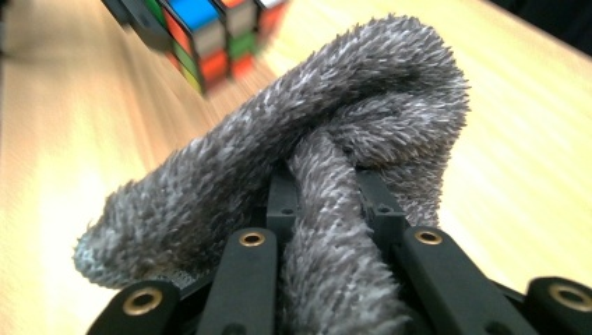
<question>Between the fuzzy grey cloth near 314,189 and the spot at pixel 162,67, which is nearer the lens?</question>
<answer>the fuzzy grey cloth near 314,189</answer>
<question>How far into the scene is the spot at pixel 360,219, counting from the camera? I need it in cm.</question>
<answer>7.8cm</answer>
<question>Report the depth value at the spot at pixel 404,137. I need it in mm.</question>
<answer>92mm</answer>
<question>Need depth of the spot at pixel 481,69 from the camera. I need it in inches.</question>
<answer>13.2in</answer>
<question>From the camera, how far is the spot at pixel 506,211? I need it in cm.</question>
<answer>21.7cm</answer>
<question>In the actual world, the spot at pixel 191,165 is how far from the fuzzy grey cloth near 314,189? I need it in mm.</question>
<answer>35mm</answer>
